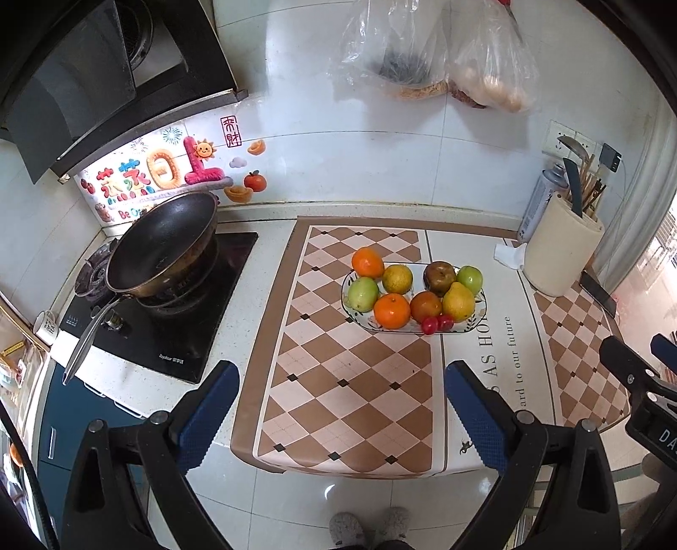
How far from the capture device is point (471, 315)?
41.1 centimetres

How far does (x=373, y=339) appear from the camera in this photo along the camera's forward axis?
443 millimetres

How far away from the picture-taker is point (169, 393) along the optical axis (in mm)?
381

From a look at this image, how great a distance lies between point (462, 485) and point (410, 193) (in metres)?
1.180

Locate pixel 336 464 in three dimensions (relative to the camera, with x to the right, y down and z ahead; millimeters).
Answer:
(-6, 257, 313)

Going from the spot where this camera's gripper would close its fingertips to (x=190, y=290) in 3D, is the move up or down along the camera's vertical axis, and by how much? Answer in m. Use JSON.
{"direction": "up", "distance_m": 0.027}

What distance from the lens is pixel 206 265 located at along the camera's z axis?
49.4cm

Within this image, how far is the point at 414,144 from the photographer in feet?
1.600

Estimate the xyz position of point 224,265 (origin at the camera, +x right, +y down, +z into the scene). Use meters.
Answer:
(-0.275, -0.053, 0.575)

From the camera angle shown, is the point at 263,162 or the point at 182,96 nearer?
the point at 182,96

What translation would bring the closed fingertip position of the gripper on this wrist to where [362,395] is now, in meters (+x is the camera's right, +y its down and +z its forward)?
(0.035, 0.135, 0.250)

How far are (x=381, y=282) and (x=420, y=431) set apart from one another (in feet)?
0.917

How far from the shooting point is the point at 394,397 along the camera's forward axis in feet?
1.228

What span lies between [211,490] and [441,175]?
4.918ft

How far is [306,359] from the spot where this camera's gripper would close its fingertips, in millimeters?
312

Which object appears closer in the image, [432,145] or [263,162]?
[432,145]

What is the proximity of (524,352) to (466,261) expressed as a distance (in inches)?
9.62

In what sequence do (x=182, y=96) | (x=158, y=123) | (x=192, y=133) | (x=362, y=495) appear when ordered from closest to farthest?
(x=182, y=96) < (x=158, y=123) < (x=192, y=133) < (x=362, y=495)

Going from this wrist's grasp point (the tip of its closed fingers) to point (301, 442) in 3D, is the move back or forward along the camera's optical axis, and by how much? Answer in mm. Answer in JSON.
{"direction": "forward", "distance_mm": 205}

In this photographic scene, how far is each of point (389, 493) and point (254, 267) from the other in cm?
102.5

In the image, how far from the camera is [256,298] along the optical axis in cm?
51.2

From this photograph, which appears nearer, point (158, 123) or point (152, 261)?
point (158, 123)

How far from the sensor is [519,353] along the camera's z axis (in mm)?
393

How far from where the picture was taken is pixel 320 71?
37.4 cm

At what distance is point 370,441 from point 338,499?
0.816 meters

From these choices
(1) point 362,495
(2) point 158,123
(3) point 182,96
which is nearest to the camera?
(3) point 182,96

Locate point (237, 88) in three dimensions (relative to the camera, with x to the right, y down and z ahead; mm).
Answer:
(-189, -365, 343)
